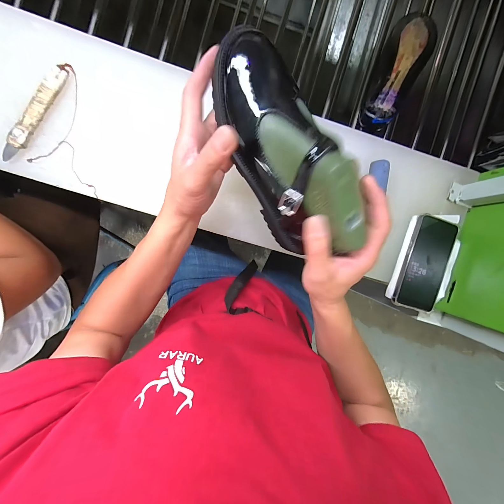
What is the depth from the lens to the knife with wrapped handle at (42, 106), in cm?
35.7
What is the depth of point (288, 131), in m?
0.205
